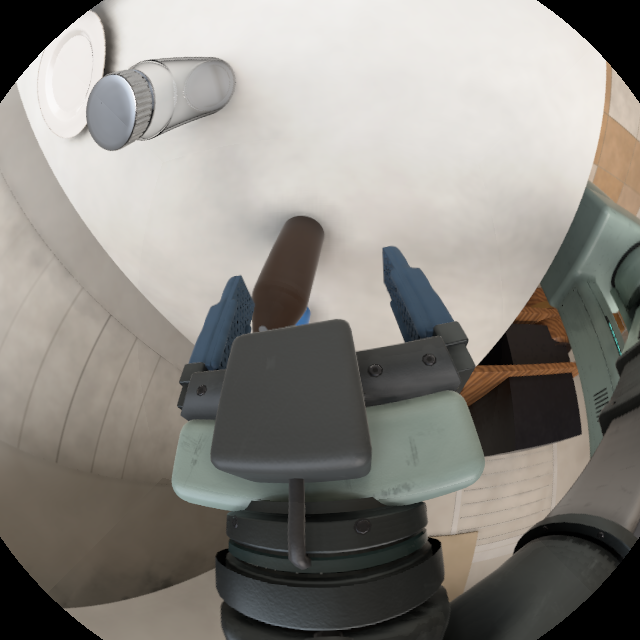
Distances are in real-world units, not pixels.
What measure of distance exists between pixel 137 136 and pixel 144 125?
10mm

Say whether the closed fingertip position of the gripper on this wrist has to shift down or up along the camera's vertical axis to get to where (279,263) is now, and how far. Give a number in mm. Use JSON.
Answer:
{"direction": "up", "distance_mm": 24}

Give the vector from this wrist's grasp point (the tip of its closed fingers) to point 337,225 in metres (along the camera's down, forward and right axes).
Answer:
(-0.087, 0.116, 0.026)

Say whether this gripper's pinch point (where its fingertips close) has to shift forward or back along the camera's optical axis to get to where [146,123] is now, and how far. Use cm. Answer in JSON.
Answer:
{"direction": "back", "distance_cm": 7.4}

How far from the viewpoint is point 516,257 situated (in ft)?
0.781

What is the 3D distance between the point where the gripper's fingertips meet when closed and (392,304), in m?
0.056

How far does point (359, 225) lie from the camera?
0.265 m

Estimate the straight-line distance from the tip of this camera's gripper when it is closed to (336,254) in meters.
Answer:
0.169

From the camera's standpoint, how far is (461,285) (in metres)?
0.309

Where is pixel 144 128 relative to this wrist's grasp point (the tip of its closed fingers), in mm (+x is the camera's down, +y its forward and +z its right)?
(-97, -71, -112)

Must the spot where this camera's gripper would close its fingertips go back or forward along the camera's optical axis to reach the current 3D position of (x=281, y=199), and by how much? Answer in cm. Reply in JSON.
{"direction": "forward", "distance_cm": 9.5}

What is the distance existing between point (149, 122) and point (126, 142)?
20 millimetres

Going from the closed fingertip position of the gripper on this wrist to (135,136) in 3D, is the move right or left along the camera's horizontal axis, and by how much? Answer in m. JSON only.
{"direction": "left", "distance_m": 0.117}

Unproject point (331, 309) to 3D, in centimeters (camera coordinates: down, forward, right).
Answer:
(-1.9, 41.8, 2.1)

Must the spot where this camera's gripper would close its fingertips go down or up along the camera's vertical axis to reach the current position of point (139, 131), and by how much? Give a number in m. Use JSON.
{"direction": "up", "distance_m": 0.093}

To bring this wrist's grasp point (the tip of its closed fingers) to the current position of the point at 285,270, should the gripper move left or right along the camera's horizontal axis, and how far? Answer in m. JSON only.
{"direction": "left", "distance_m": 0.027}

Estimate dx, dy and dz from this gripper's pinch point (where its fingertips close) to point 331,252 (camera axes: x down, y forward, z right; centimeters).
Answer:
(-6.3, 15.4, 2.0)

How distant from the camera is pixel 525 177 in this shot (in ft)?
0.492

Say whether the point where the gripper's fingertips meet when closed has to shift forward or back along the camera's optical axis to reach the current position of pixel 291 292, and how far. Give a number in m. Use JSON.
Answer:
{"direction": "forward", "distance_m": 0.046}
